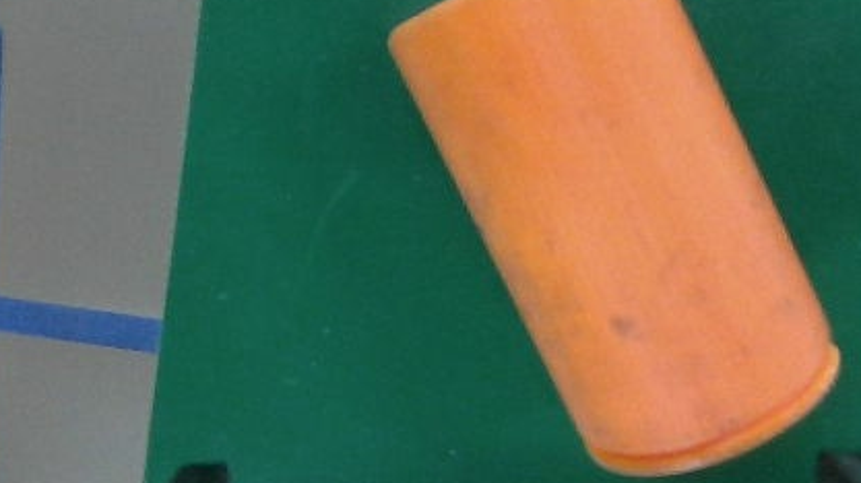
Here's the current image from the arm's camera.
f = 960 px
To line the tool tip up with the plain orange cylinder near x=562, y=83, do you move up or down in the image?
Shift up.
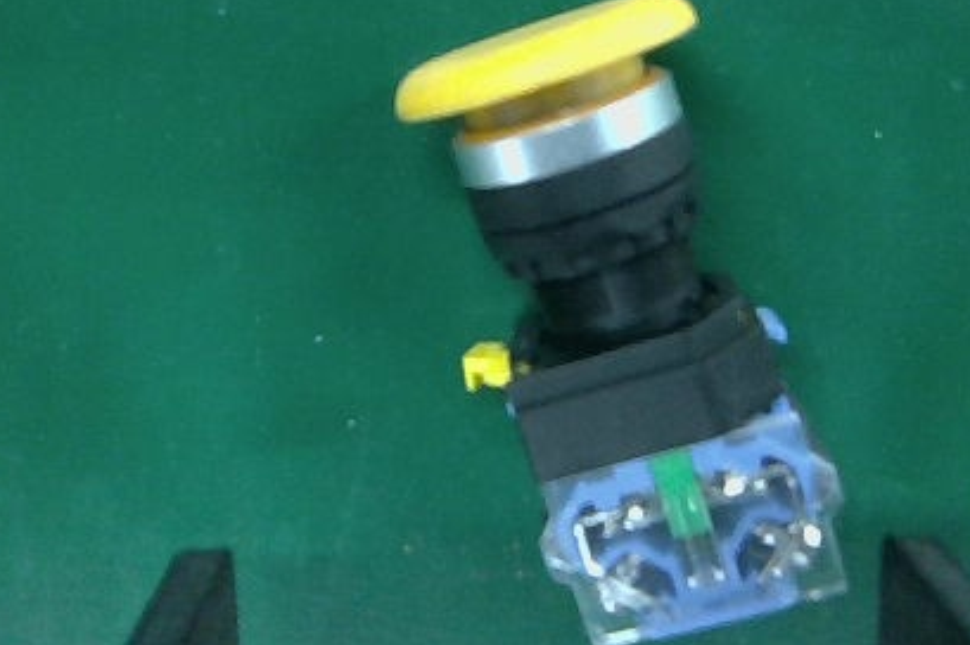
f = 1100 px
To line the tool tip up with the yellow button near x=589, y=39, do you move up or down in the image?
Shift up.
